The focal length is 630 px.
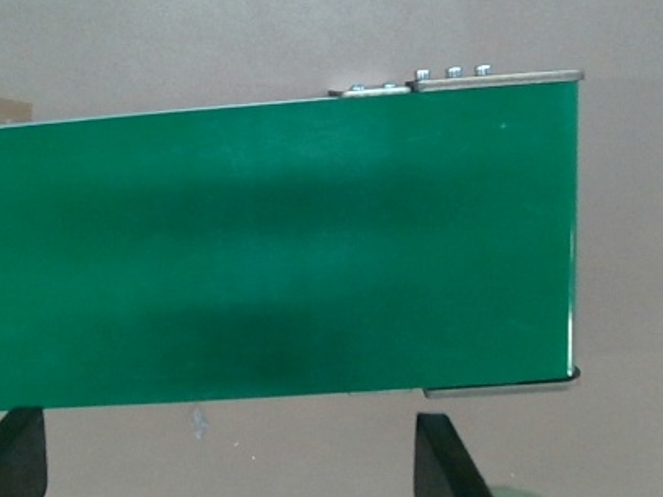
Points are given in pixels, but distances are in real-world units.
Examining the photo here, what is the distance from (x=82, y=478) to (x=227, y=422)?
10.7 cm

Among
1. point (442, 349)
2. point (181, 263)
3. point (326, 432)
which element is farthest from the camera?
point (326, 432)

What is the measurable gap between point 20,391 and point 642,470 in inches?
15.16

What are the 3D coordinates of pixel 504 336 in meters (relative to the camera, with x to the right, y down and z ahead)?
(0.086, 0.044, 0.330)

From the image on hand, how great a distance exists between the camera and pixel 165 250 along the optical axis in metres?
0.306

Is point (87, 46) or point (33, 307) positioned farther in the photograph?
point (87, 46)

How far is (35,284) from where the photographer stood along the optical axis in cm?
30.7

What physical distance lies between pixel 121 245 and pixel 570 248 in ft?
0.726

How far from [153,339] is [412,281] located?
0.133m

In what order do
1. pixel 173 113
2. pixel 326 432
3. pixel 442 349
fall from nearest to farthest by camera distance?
1. pixel 173 113
2. pixel 442 349
3. pixel 326 432

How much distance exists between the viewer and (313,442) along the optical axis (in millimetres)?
420

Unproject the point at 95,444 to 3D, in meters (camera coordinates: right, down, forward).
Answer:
(-0.156, 0.129, 0.414)

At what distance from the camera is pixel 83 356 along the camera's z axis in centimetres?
31.8

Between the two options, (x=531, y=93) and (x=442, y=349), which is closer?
(x=531, y=93)

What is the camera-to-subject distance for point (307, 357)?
0.325 metres

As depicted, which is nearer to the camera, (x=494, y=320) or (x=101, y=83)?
(x=494, y=320)

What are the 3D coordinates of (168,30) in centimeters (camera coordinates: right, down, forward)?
(-9.3, -12.4, 34.3)

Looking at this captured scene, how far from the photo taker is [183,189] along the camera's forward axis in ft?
0.980

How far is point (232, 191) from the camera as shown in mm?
300

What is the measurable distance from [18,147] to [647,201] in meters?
0.350

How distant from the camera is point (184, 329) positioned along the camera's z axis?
31.7 centimetres

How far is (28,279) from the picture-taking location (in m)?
0.307
